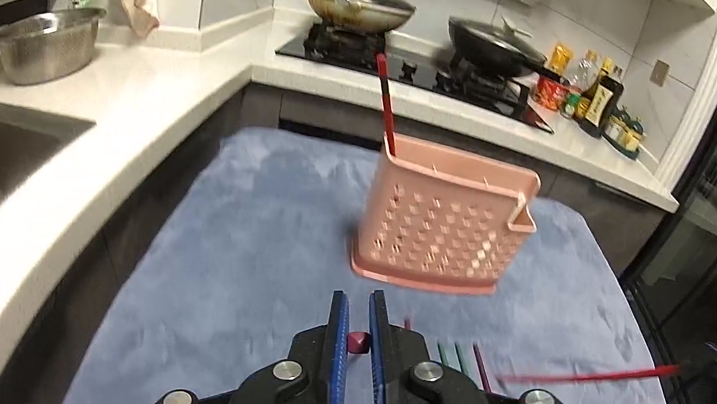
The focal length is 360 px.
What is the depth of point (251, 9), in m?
0.95
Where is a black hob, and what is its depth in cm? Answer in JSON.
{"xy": [326, 45], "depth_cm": 90.4}
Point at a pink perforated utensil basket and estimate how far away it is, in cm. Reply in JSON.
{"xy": [446, 221], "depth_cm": 34.3}
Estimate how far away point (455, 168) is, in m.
0.38
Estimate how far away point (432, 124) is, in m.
0.78
